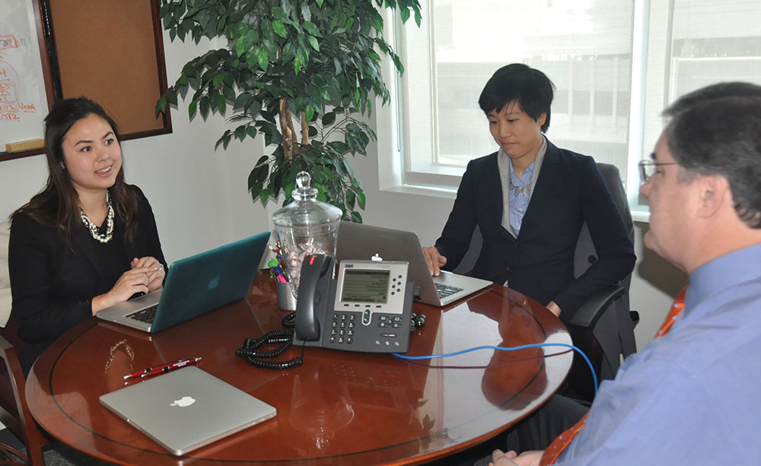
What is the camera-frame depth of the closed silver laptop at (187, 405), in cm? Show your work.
Edges: (99, 397), (276, 414)
True size across the view ≈ 35.9 cm
Apparent size = sqrt((276 - 99)^2 + (414 - 397)^2) = 178 px
Focal length ≈ 690 px
Distance from the camera = focal length * true size / apparent size = 690 * 35.9 / 178 = 139.2 cm
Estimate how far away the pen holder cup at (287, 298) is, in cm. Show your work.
Edges: (284, 282), (288, 311)
True size across the view ≈ 8.4 cm
Apparent size = sqrt((288 - 284)^2 + (311 - 282)^2) = 29 px
Distance from the camera = focal length * true size / apparent size = 690 * 8.4 / 29 = 199.9 cm
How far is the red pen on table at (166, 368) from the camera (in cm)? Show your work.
Edges: (122, 379), (201, 359)
True size across the view ≈ 19.0 cm
Apparent size = sqrt((201 - 122)^2 + (379 - 359)^2) = 81 px
Distance from the camera = focal length * true size / apparent size = 690 * 19.0 / 81 = 161.9 cm
